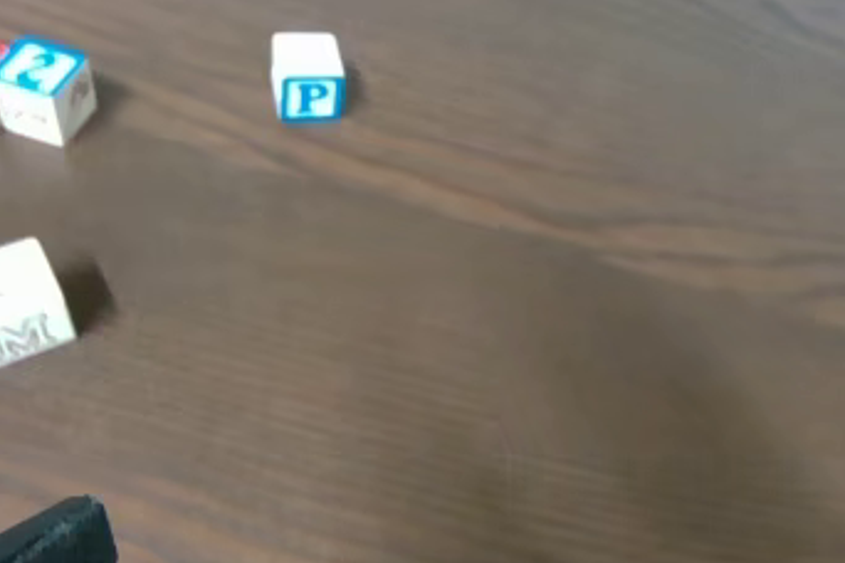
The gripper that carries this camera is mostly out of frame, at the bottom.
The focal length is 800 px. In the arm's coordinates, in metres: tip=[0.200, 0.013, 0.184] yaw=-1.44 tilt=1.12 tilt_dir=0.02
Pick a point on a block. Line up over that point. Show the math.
Block: pixel (8, 292)
Going straight down, the gripper lands: below the picture
Gap right in the picture ≈ -0.140 m
Gap up in the picture ≈ 0.134 m
Picture right, in the arm's axes = (cos(yaw), sin(yaw)) = (cos(-1.44), sin(-1.44)) = (0.130, -0.991)
Picture up, in the arm's axes = (-sin(yaw), cos(yaw)) = (0.991, 0.130)
Move = gap right × picture right + gap up × picture up = -0.140 × (0.130, -0.991) + 0.134 × (0.991, 0.130) = (0.115, 0.156) m
New position = tip + move = (0.200, 0.013) + (0.115, 0.156) = (0.315, 0.169) m
Distance to move = √(0.115² + 0.156²) = 0.194 m
Already lined up (within 0.02 m)? 0.194 ≥ 0.02, so no
